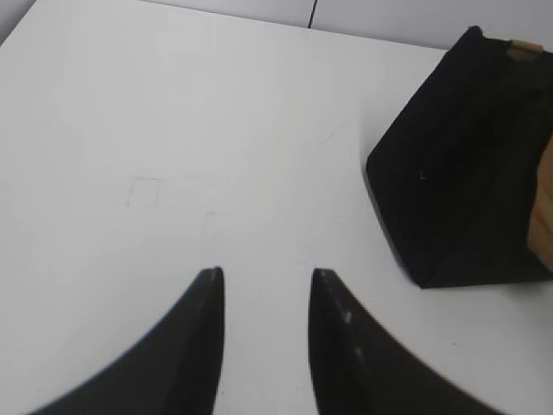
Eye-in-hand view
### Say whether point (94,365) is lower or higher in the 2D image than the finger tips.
lower

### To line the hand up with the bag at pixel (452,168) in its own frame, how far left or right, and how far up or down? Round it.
15 cm right and 5 cm down

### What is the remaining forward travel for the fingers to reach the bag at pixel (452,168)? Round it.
25 cm

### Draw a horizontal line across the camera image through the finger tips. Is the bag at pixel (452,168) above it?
yes

